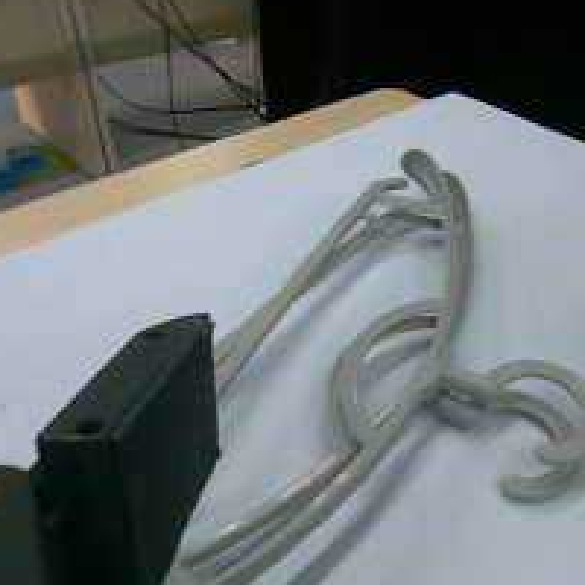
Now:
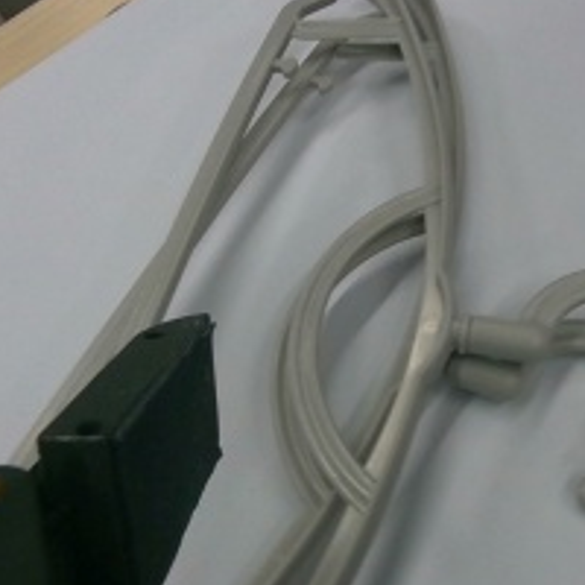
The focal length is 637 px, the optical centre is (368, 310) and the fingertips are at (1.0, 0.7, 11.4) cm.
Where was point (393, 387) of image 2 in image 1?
[400, 397]
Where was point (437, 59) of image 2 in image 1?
[463, 234]
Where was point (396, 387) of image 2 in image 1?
[401, 398]
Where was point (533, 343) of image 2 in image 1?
[492, 390]
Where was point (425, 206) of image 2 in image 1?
[440, 309]
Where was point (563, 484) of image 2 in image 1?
[495, 481]
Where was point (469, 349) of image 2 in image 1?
[451, 388]
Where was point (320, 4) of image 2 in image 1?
[396, 186]
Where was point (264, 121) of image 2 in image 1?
[347, 245]
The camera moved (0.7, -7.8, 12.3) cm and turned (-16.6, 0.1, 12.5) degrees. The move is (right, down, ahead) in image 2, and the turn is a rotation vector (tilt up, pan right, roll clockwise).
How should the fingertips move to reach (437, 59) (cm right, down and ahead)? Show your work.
In image 1: (463, 234)
Lens distortion: small
With the camera's turn undone = (463, 234) rotated by (16.6, -0.1, -12.5) degrees = (428, 15)
Parallax in y = 15 − 59 = -44 px
Pixels from centre = 15 − 310 = -295 px
Depth = (focal length × move down − pixels from centre × move ahead) ÷ parallax = (637 × (-7.8) − (-295) × 12.3) ÷ (-44) = (-4968.6 − (-3628.5)) ÷ (-44) = -1340.1 ÷ (-44) = 30.5 cm
Right of the camera = (x − centre x) × depth ÷ focal length = (437 − 368) × 30.5 ÷ 637 = 3.3 cm
Down from the camera = (y − centre y) × depth ÷ focal length = (59 − 310) × 30.5 ÷ 637 = -12.0 cm
Offset = (right, down, depth) − fingertips = (3.3, -12.0, 30.5) − (1.0, 0.7, 11.4) = (2.3, -12.7, 19.1) cm
Between the fingers? no
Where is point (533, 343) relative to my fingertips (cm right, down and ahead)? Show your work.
In image 1: (492, 390)
Lens distortion: small
With the camera's turn undone = (492, 390) rotated by (16.6, -0.1, -12.5) degrees = (487, 176)
Parallax in y = 176 − 343 = -167 px
Pixels from centre = 176 − 310 = -134 px
Depth = (focal length × move down − pixels from centre × move ahead) ÷ parallax = (637 × (-7.8) − (-134) × 12.3) ÷ (-167) = (-4968.6 − (-1648.2)) ÷ (-167) = -3320.4 ÷ (-167) = 19.9 cm
Right of the camera = (x − centre x) × depth ÷ focal length = (533 − 368) × 19.9 ÷ 637 = 5.2 cm
Down from the camera = (y − centre y) × depth ÷ focal length = (343 − 310) × 19.9 ÷ 637 = 1.0 cm
Offset = (right, down, depth) − fingertips = (5.2, 1.0, 19.9) − (1.0, 0.7, 11.4) = (4.2, 0.3, 8.5) cm
Between the fingers? no
